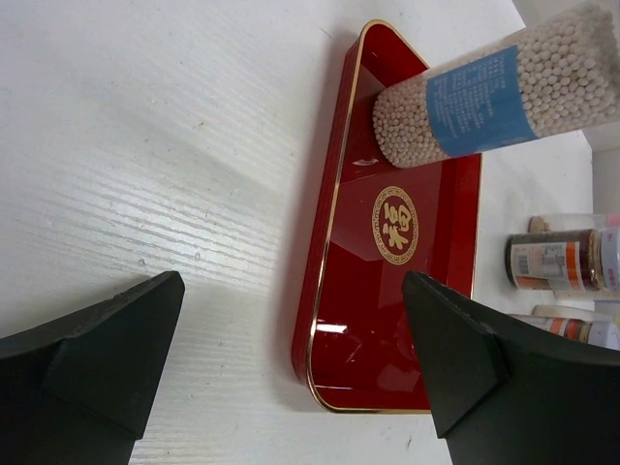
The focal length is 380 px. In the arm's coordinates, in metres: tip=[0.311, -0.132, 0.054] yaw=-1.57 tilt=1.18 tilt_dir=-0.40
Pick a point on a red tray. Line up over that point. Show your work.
Red tray: at (388, 222)
Where the gripper would land: (234, 282)
Gap right in the image ≈ 0.121 m
Gap up in the image ≈ 0.043 m
Image right, in the arm's axes = (cos(yaw), sin(yaw)) = (cos(-1.57), sin(-1.57)) = (0.001, -1.000)
Image up, in the arm's axes = (-sin(yaw), cos(yaw)) = (1.000, 0.001)
Move = gap right · image right + gap up · image up = 0.121 · (0.001, -1.000) + 0.043 · (1.000, 0.001) = (0.043, -0.121) m
Goal = tip + move = (0.311, -0.132) + (0.043, -0.121) = (0.354, -0.253) m
Length of the move = √(0.043² + (-0.121)²) = 0.128 m
Lined up to begin with (within 0.02 m)? 0.128 ≥ 0.02, so no
